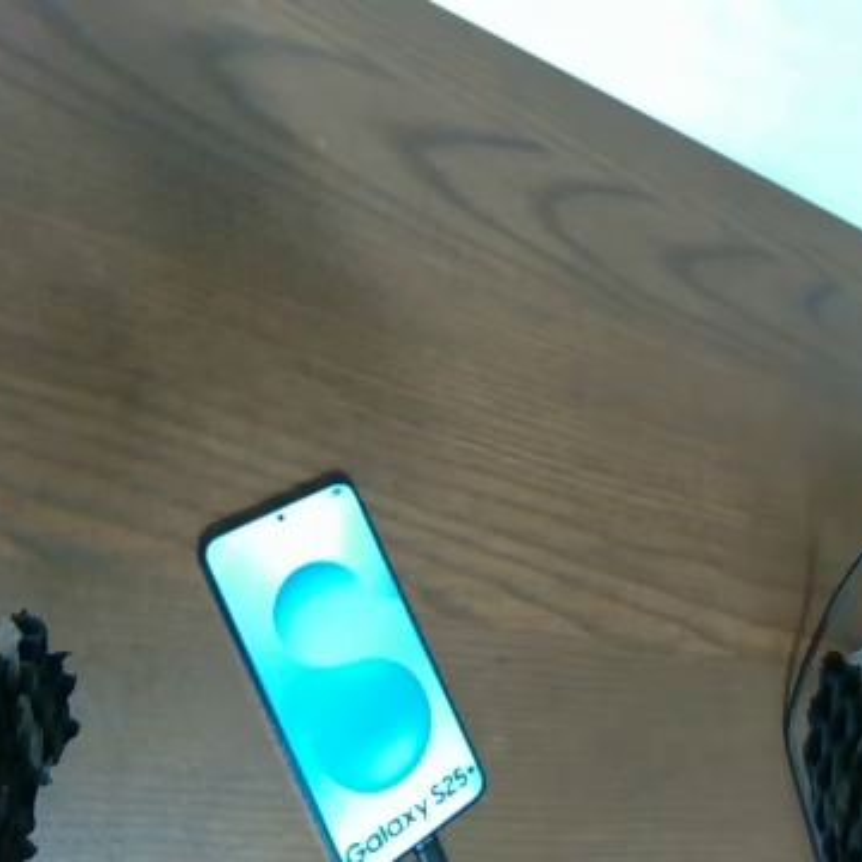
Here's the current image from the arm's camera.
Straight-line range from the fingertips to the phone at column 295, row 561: 246mm.
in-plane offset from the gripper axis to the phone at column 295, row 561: Left by 62mm, then down by 124mm.
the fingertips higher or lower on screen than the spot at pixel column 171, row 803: Higher.
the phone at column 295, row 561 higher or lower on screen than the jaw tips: Higher.
